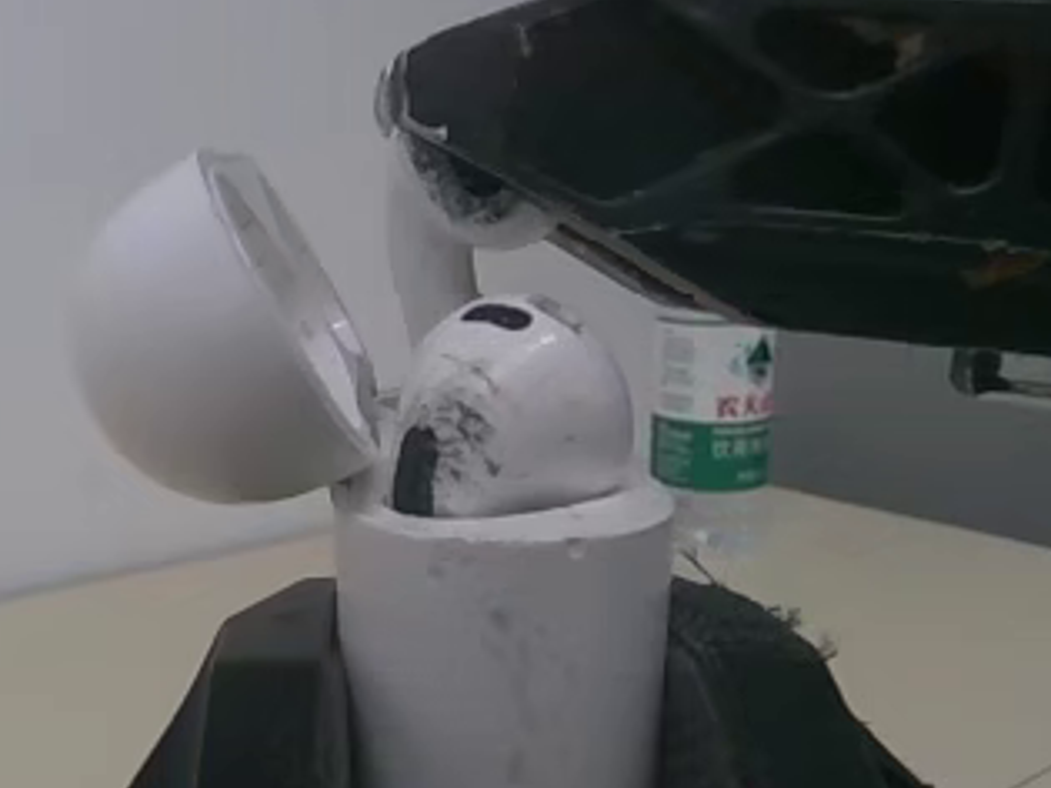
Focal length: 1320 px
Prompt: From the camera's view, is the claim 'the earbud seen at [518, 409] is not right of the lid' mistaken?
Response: yes

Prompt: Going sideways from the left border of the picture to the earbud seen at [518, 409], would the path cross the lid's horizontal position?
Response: yes

